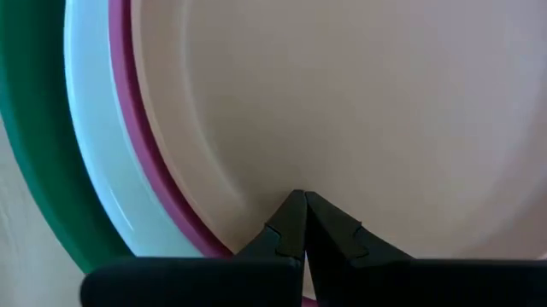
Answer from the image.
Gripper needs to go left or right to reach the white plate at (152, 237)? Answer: left
